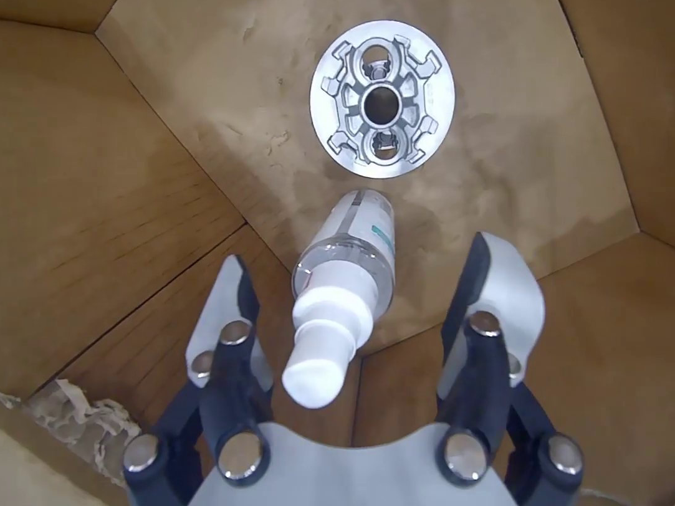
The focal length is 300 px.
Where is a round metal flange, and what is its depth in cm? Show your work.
Pixel: (381, 96)
Edges: (382, 20), (382, 177)
Span in pixels = 177 - 20 = 157 px
True span ~ 8.1 cm
Distance from the camera = focal length * true span / span in pixels = 300 * 8.1 / 157 = 15.5 cm
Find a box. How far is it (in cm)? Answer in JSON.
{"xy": [71, 156], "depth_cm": 12.6}
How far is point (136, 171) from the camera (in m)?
0.152
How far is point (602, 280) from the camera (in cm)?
17.4
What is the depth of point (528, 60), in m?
0.154
